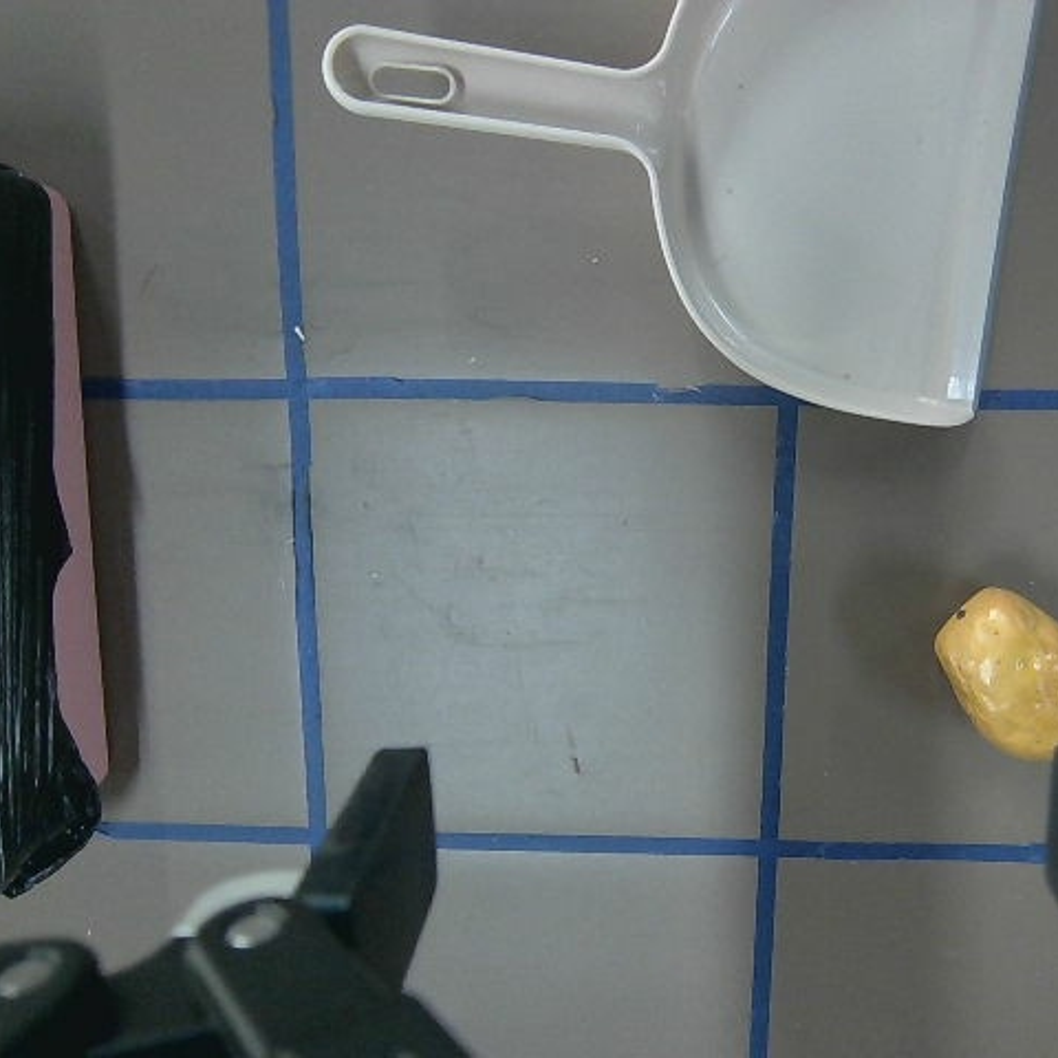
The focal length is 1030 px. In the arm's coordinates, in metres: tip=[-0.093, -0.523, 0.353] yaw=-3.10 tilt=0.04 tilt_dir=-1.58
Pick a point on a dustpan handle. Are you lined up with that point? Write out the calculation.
Dustpan handle: pixel (395, 76)
Spot straight below the gripper: (704, 486)
Gap right in the picture ≈ -0.123 m
Gap up in the picture ≈ 0.176 m
Picture right, in the arm's axes = (cos(yaw), sin(yaw)) = (cos(-3.10), sin(-3.10)) = (-0.999, -0.042)
Picture up, in the arm's axes = (-sin(yaw), cos(yaw)) = (0.042, -0.999)
Move = gap right * picture right + gap up * picture up = -0.123 * (-0.999, -0.042) + 0.176 * (0.042, -0.999) = (0.130, -0.171) m
Goal = tip + move = (-0.093, -0.523) + (0.130, -0.171) = (0.037, -0.694) m
Length of the move = sqrt(0.130^2 + (-0.171)^2) = 0.215 m
Lined up (within 0.02 m)? 0.215 >= 0.02, so no
